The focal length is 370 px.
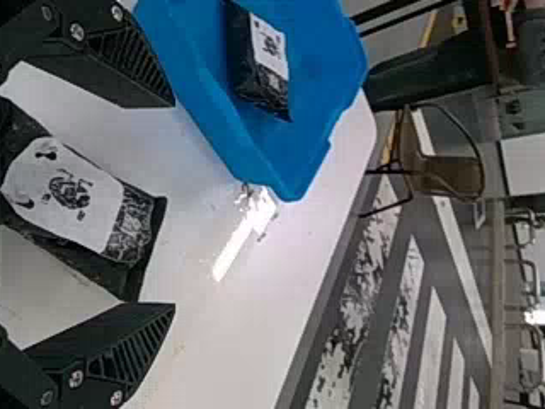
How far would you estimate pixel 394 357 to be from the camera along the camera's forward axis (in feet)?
8.46

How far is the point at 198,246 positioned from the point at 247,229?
0.07m

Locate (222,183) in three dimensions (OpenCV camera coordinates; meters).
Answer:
(-0.052, -0.023, 0.400)

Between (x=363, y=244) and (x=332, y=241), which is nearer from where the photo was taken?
(x=332, y=241)

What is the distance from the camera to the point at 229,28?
0.42 metres

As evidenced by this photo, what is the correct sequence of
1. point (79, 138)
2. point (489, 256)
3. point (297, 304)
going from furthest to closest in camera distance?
point (489, 256) → point (297, 304) → point (79, 138)

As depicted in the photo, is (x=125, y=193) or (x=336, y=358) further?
(x=336, y=358)

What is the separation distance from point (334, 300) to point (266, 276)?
1.68 meters

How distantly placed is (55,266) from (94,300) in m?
0.04

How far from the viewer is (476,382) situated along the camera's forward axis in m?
4.56

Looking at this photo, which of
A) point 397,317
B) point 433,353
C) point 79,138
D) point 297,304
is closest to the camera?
point 79,138

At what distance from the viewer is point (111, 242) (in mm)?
245

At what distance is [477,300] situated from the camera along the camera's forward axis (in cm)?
511.0

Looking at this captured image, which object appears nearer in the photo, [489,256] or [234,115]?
[234,115]

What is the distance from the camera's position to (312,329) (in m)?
1.83

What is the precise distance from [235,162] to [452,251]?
4.49 m

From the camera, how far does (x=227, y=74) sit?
0.42 m

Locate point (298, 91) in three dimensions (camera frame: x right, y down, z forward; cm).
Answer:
(3.9, -16.2, 52.6)

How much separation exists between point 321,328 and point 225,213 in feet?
5.39

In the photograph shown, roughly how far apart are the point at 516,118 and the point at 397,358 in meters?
7.72

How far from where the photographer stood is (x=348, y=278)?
2.18 metres

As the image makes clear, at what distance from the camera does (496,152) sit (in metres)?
7.93

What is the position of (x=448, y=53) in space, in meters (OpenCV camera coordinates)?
(0.673, -0.577, 1.346)
